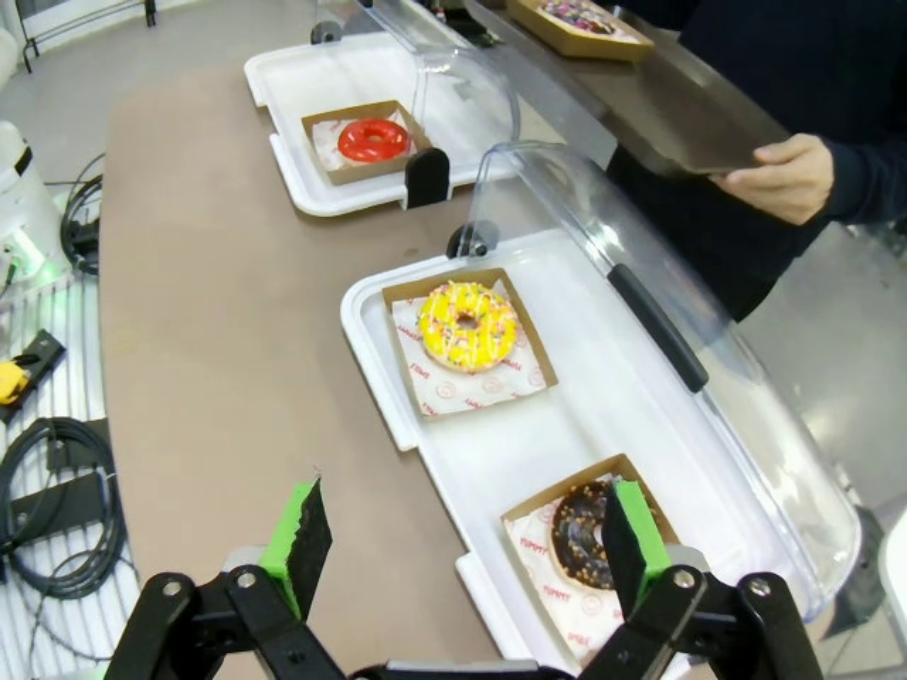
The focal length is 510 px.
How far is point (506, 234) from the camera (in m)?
0.534
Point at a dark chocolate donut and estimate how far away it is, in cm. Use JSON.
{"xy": [577, 546], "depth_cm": 37.2}
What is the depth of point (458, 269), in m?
0.519
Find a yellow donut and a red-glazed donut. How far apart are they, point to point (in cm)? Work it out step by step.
Yellow donut: pixel (468, 325), depth ≈ 47.9 cm
Red-glazed donut: pixel (370, 140), depth ≈ 60.9 cm
Difference in the image plane ≈ 27.0 cm
Depth difference = 60.9 − 47.9 = 13.0 cm
Straight-line distance = √(difference in the image plane² + depth difference²) = √(27.0² + 13.0²) = 30.0 cm
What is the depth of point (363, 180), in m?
0.593
